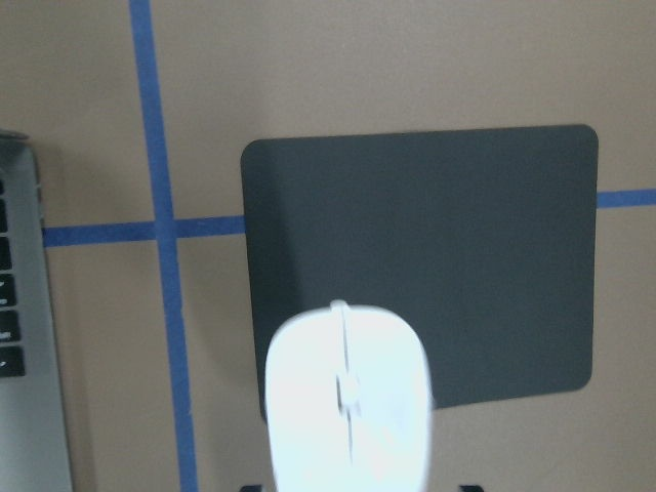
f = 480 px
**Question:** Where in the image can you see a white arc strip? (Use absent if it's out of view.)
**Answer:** absent

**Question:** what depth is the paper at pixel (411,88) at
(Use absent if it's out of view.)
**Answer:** absent

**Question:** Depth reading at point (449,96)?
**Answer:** Around 10.1 in.

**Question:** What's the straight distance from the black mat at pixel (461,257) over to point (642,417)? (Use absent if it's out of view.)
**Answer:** Roughly 6.4 in in a straight line.

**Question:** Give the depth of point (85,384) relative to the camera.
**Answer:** Approximately 9.8 in.

